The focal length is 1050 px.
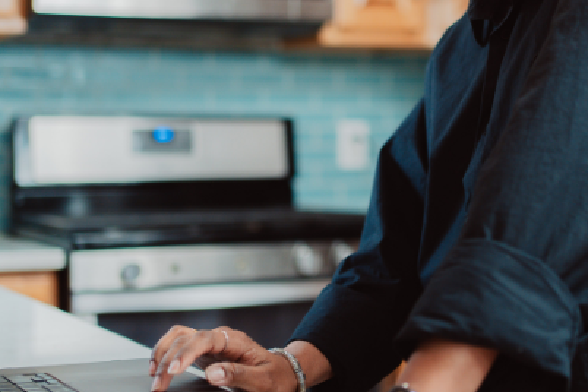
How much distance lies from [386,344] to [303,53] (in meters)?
2.10

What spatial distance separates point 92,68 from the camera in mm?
2908

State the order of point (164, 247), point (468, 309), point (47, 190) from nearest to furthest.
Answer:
1. point (468, 309)
2. point (164, 247)
3. point (47, 190)

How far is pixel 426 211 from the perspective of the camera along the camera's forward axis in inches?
41.4

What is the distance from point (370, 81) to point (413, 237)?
6.88 ft

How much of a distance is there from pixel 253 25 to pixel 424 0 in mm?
491

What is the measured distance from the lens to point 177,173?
2.93 m

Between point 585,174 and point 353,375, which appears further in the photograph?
point 353,375

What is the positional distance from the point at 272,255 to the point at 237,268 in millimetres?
88

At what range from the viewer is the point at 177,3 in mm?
2610

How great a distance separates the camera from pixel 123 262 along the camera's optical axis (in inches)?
90.8

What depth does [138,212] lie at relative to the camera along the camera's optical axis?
9.27 ft

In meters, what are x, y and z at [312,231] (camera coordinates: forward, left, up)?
(2.48, -0.04, -0.08)

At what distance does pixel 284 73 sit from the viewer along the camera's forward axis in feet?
10.2

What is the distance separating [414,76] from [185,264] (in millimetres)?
1206

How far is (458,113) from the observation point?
3.39 ft

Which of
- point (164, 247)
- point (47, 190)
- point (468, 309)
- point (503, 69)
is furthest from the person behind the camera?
point (47, 190)

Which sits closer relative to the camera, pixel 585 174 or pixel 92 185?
pixel 585 174

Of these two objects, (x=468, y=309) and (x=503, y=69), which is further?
(x=503, y=69)

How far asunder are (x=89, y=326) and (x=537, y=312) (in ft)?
2.32

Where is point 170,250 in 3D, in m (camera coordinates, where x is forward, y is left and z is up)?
(2.35, 0.27, -0.12)

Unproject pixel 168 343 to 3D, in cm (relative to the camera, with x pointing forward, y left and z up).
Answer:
(90, 10, -12)

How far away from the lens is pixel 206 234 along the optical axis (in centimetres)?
238
